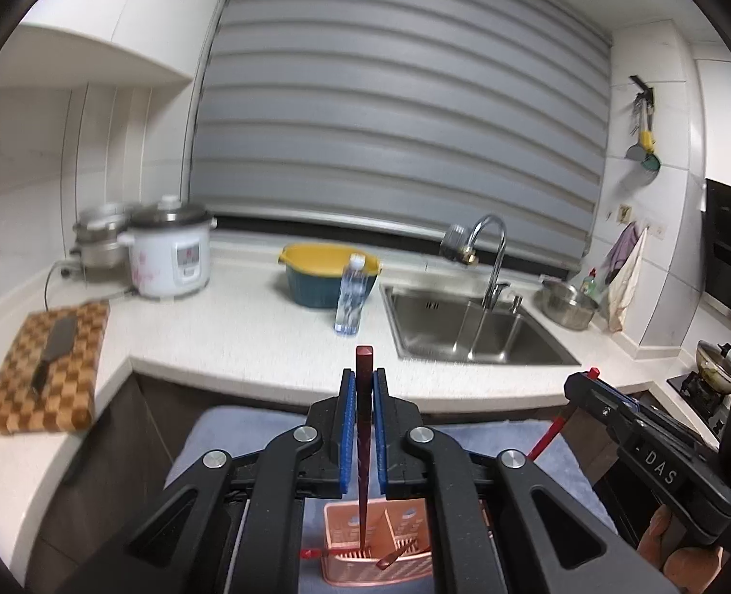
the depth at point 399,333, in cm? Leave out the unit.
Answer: 71.4
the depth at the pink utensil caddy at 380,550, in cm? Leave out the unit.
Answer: 23.5
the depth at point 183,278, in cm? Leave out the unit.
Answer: 64.6
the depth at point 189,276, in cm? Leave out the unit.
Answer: 65.9
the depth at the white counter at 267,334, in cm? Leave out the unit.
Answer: 61.8
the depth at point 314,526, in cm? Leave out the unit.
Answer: 29.8
